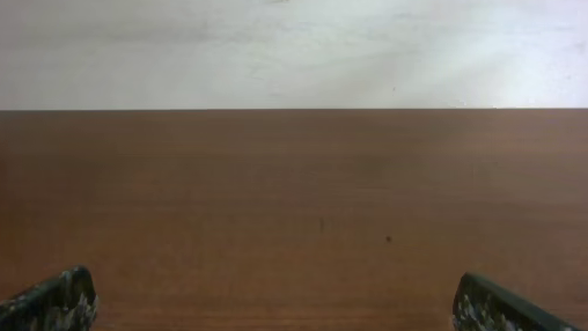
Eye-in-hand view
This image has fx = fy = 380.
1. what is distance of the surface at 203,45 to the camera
0.573 metres.
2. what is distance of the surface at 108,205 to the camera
0.403 metres.
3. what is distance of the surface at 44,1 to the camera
0.544 metres.
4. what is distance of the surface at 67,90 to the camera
0.619 metres.
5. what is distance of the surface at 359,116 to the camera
0.595 metres.
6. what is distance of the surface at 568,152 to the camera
0.492 metres.
